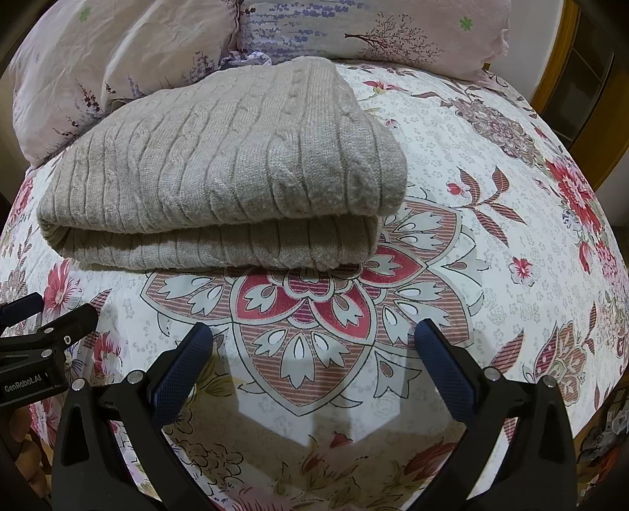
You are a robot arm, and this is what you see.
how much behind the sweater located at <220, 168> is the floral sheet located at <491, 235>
2.0 inches

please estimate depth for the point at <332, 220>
3.8 inches

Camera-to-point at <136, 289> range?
4.4 inches

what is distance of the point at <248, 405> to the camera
3.5 inches

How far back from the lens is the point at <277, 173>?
2.9 inches

